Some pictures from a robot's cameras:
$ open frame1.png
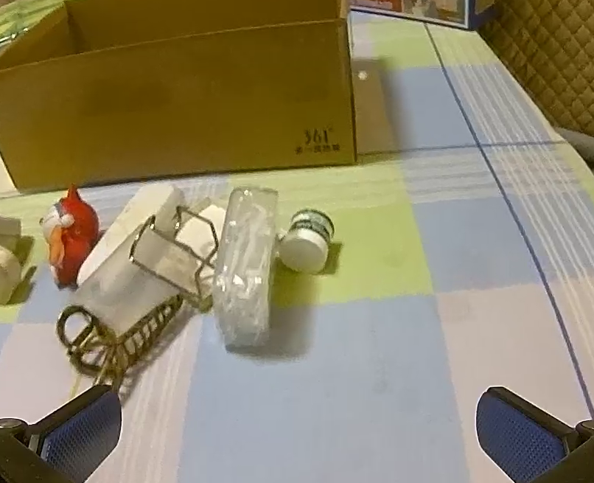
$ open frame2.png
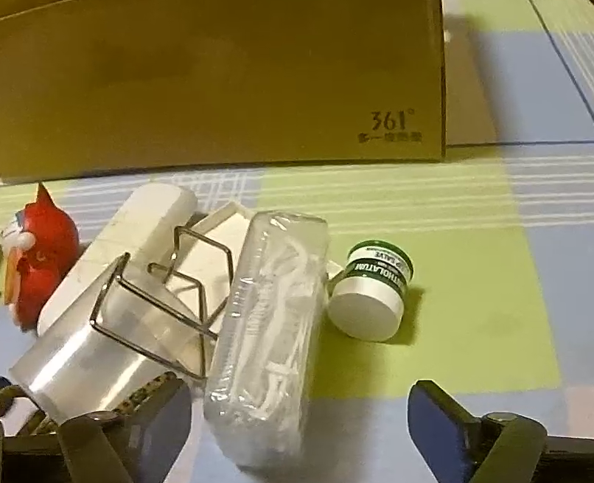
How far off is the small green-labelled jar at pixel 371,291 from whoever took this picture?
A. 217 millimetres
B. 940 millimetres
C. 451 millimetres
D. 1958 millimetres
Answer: A. 217 millimetres
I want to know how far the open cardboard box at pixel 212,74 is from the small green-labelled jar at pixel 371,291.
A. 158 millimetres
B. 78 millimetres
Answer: A. 158 millimetres
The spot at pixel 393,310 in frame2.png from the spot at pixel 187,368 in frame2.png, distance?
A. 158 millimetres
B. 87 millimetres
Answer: B. 87 millimetres
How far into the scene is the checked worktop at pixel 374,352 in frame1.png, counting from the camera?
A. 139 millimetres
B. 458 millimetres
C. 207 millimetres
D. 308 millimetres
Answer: D. 308 millimetres
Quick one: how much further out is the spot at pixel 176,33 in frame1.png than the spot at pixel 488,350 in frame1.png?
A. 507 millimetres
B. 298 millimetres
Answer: B. 298 millimetres
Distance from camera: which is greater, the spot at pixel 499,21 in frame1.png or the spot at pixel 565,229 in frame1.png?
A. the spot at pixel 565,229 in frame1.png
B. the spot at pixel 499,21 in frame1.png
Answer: B. the spot at pixel 499,21 in frame1.png
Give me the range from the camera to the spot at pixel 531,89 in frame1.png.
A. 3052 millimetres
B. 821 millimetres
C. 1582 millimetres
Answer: B. 821 millimetres
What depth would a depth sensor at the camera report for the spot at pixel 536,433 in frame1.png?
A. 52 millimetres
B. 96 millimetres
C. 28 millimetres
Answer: B. 96 millimetres
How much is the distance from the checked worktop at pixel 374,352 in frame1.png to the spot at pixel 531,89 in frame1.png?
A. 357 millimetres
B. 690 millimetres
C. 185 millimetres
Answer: B. 690 millimetres
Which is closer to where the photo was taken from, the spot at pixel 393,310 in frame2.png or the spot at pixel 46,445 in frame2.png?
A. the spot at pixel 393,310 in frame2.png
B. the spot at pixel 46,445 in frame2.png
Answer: B. the spot at pixel 46,445 in frame2.png
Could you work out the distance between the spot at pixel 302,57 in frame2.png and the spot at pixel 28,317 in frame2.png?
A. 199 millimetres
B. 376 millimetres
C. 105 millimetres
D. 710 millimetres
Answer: A. 199 millimetres
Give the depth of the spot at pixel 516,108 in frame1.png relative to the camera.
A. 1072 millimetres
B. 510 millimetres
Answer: B. 510 millimetres
